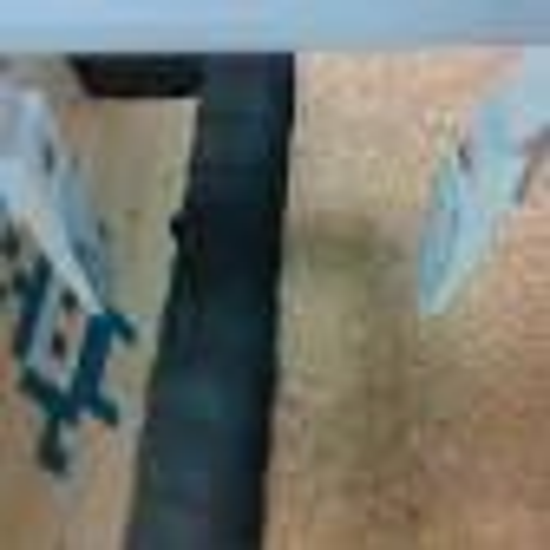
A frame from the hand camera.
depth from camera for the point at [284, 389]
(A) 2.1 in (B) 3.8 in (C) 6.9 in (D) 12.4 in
D
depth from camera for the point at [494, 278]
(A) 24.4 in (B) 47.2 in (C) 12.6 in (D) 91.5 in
C
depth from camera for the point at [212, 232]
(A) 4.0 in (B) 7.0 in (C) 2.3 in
B
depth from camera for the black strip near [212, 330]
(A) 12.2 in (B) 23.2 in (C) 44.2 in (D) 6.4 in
D
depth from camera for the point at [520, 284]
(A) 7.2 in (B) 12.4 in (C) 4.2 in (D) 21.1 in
B
